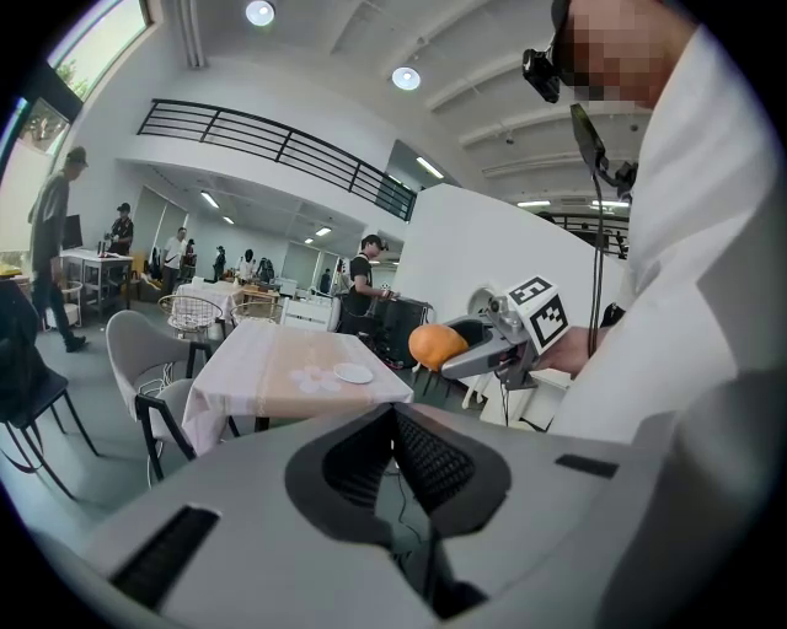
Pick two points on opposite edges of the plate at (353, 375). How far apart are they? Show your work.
Actual span ≈ 15.4 cm
Edge pixels: (333, 373), (373, 373)
Span in the image = 373 − 333 = 40 px
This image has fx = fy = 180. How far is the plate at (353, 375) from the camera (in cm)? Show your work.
Distance from the camera = focal length × actual span / span in the image = 180 × 15.4 / 40 = 69.3 cm
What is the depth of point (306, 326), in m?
1.345
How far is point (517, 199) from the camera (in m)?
5.101
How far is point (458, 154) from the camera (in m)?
4.361
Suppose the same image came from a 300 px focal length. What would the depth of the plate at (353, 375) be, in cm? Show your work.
Distance from the camera = focal length × actual span / span in the image = 300 × 15.4 / 40 = 115.5 cm
